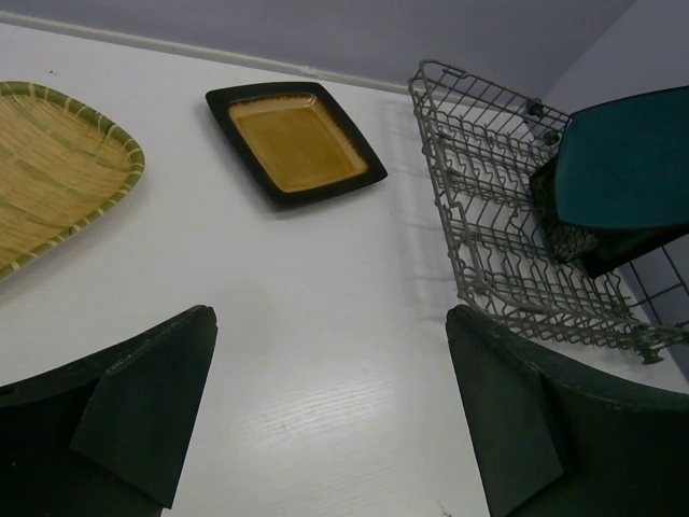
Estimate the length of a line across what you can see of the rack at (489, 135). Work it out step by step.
Actual size: about 54.8 cm
Edges: (431, 60), (591, 343)
Size in pixels = sqrt((591 - 431)^2 + (343 - 60)^2) = 325 px
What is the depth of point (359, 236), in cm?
54.0
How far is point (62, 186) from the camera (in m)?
0.397
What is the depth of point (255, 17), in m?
0.597
